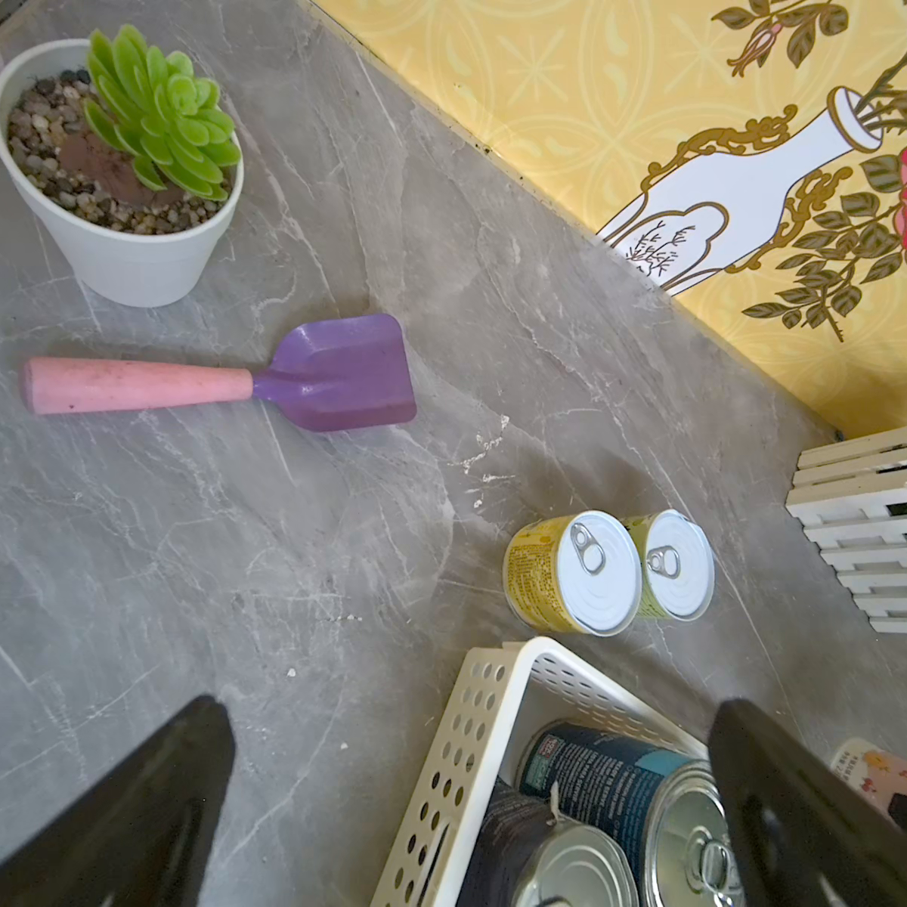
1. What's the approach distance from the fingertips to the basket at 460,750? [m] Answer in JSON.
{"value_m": 0.116}
